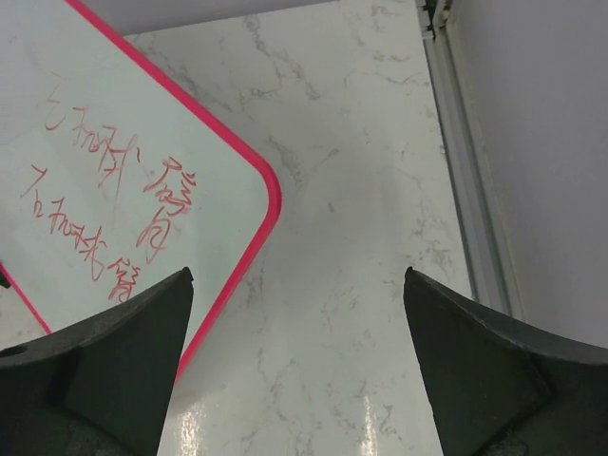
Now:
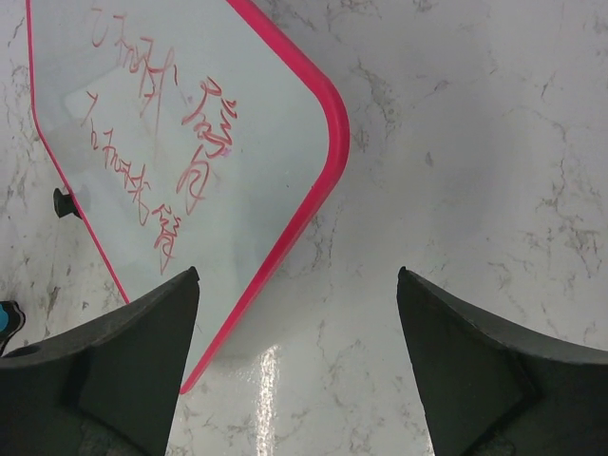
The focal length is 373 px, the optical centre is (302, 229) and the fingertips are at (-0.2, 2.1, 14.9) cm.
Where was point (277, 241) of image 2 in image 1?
[230, 277]
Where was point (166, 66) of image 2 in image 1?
[129, 148]
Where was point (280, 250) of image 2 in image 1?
[232, 283]
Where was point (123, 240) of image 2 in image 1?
[70, 299]
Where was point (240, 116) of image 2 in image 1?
[199, 184]
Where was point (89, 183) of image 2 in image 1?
[26, 250]
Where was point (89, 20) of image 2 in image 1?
[43, 109]
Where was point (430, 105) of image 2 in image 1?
[327, 168]
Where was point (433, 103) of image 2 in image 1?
[329, 165]
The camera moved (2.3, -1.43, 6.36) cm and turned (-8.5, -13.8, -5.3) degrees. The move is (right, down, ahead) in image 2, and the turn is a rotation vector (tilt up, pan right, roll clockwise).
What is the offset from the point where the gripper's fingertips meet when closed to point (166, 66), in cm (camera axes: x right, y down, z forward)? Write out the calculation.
In image 1: (129, 148)
Lens distortion: small
Without the rotation = (129, 148) rotated by (8.5, 13.8, 5.3) degrees = (234, 85)
Shift in x = 234 - 166 = 68 px
Pixels from centre = 234 - 302 = -68 px
Depth = (focal length × move right - pixels from centre × move ahead) / shift = (373 × 2.3 - (-68) × 6.36) / 68 = (857.9 - (-432.48)) / 68 = 1290.38 / 68 = 19.0 cm
Right of the camera = (x - centre x) × depth / focal length = (166 - 302) × 19.0 / 373 = -6.9 cm
Down from the camera = (y - centre y) × depth / focal length = (66 - 229) × 19.0 / 373 = -8.3 cm
From the fingertips = (right, down, depth) - fingertips = (-6.9, -8.3, 19.0) - (-0.2, 2.1, 14.9) = (-6.7, -10.4, 4.1) cm
If I closed now, would that point be between the fingertips? no
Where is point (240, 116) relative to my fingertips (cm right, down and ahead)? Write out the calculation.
In image 1: (199, 184)
Lens distortion: small
Without the rotation = (199, 184) rotated by (8.5, 13.8, 5.3) degrees = (297, 124)
Shift in x = 297 - 240 = 57 px
Pixels from centre = 297 - 302 = -5 px
Depth = (focal length × move right - pixels from centre × move ahead) / shift = (373 × 2.3 - (-5) × 6.36) / 57 = (857.9 - (-31.8)) / 57 = 889.7 / 57 = 15.6 cm
Right of the camera = (x - centre x) × depth / focal length = (240 - 302) × 15.6 / 373 = -2.6 cm
Down from the camera = (y - centre y) × depth / focal length = (116 - 229) × 15.6 / 373 = -4.7 cm
From the fingertips = (right, down, depth) - fingertips = (-2.6, -4.7, 15.6) - (-0.2, 2.1, 14.9) = (-2.4, -6.8, 0.7) cm
If I closed now, would that point be between the fingertips? no
